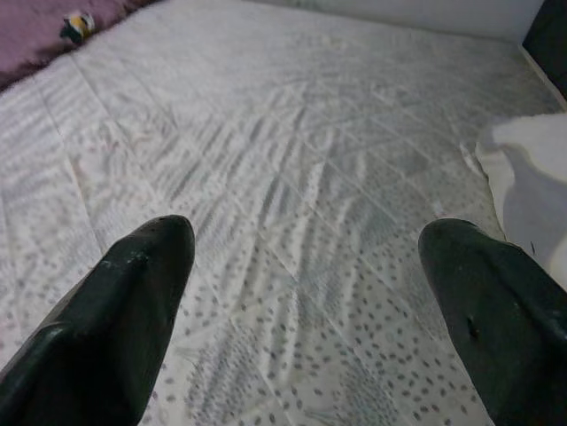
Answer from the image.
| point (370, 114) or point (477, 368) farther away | Point (370, 114). |
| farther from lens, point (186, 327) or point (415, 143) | Point (415, 143). |
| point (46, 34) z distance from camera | 85.8 centimeters. |
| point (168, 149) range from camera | 62.2 centimeters. |
